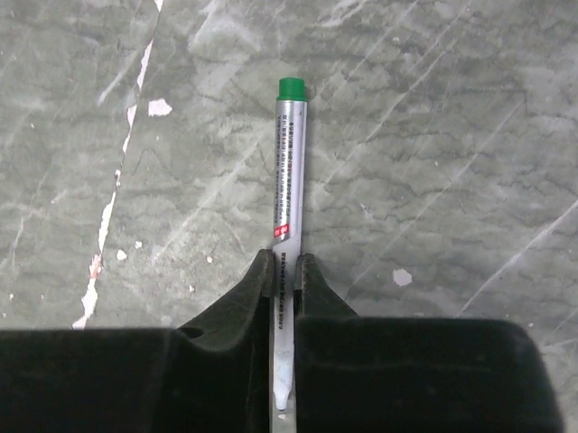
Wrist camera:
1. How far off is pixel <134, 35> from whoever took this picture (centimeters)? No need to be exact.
14
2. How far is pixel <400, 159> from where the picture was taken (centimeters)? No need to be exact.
14
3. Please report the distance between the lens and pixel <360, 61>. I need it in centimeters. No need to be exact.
14
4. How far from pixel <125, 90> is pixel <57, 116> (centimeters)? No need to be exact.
3
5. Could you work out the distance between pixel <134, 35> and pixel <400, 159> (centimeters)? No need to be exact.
11
